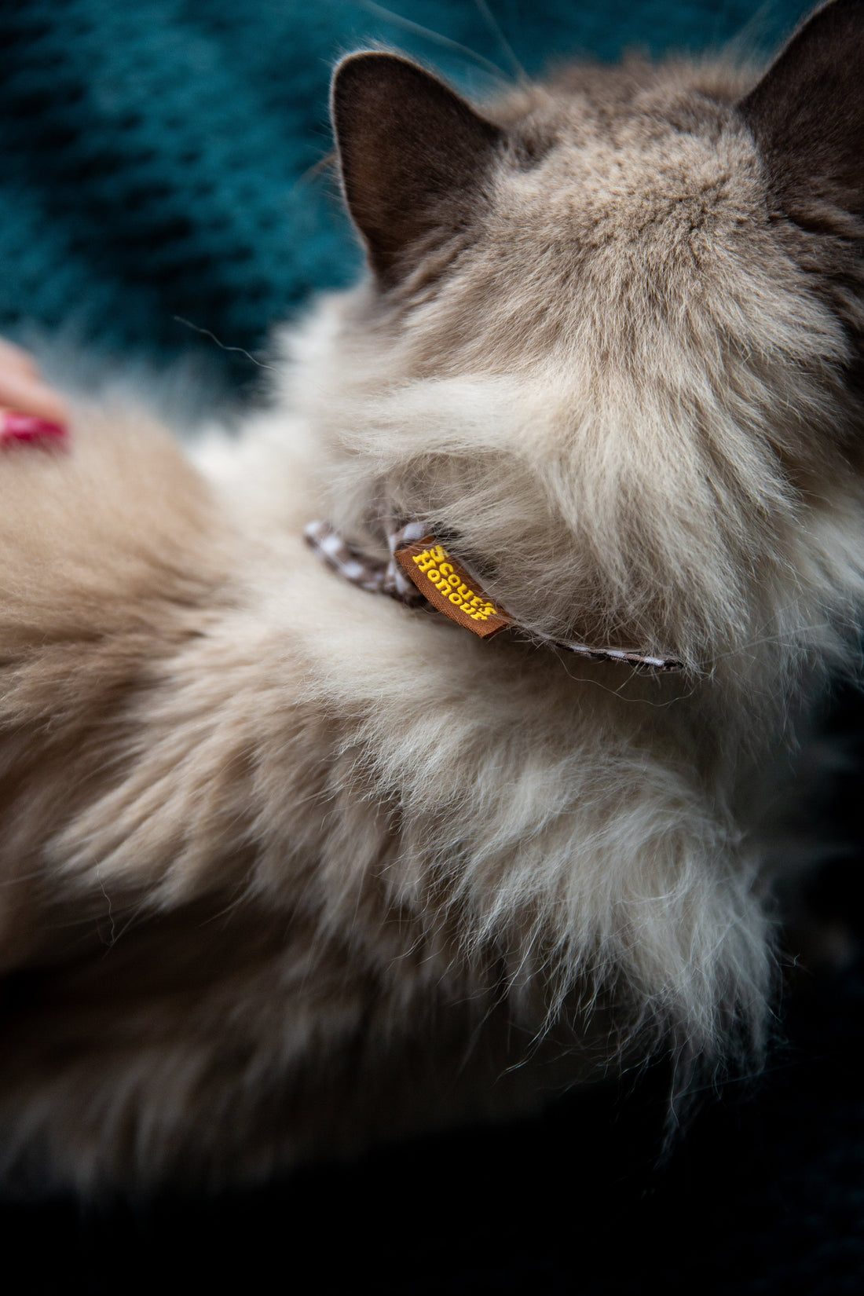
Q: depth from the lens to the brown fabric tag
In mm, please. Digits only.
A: 230
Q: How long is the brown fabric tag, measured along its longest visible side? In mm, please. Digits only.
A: 30
